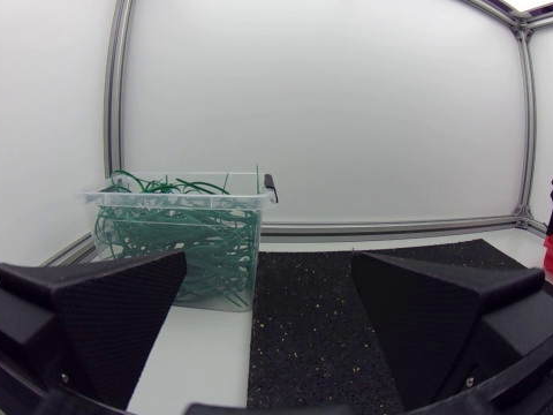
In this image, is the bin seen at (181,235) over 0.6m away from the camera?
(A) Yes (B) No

(B) No

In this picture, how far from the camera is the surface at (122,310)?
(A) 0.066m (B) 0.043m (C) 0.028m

(A) 0.066m

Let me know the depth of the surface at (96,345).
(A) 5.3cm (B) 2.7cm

(A) 5.3cm

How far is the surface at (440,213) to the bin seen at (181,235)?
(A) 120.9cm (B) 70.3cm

(B) 70.3cm

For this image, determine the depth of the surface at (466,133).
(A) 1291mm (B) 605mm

(B) 605mm

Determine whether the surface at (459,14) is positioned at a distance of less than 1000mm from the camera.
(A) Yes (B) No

(A) Yes

